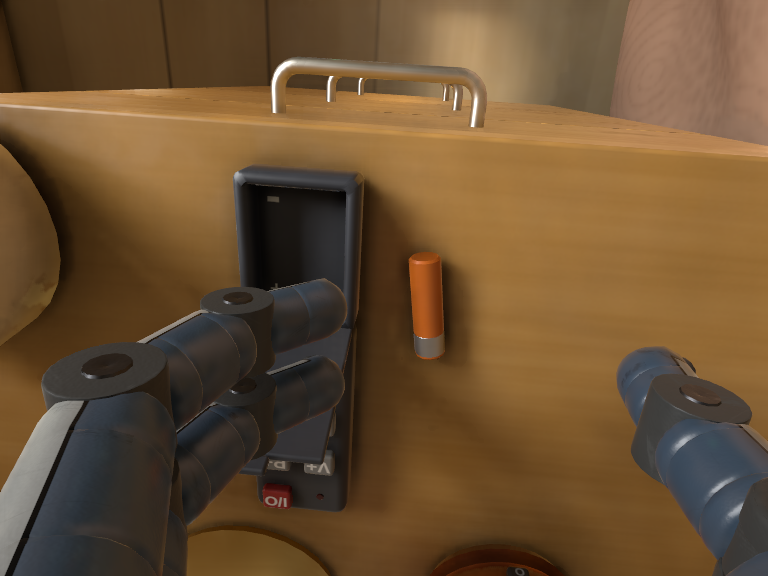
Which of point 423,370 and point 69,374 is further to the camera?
point 423,370

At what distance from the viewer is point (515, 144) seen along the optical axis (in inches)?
7.32

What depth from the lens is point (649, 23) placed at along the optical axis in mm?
532

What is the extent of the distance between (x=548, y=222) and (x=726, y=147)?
0.139 meters

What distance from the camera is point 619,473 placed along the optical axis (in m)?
0.250

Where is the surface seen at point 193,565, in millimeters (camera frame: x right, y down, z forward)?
(-118, 172, 288)

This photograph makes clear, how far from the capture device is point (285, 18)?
2.659 feet

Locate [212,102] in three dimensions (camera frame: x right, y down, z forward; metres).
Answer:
(-0.122, -0.132, 0.330)

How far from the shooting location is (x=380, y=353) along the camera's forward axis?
0.757 feet

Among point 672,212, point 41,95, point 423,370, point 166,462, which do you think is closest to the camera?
point 166,462

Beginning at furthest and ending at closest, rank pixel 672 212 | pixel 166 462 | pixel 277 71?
pixel 277 71, pixel 672 212, pixel 166 462

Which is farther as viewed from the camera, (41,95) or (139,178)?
(41,95)

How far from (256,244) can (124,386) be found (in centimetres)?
13.7

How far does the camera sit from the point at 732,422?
9.0 centimetres

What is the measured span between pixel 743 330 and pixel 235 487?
0.917 feet

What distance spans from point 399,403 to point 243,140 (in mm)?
148

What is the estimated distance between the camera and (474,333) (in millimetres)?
222

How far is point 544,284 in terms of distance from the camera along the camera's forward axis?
209 millimetres

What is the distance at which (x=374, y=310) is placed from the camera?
221 mm

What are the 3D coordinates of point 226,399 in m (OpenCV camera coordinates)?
(-0.037, 0.026, 0.108)

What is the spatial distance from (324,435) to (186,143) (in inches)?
5.28

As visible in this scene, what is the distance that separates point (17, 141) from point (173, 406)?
192 mm

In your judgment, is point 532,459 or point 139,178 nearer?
point 139,178
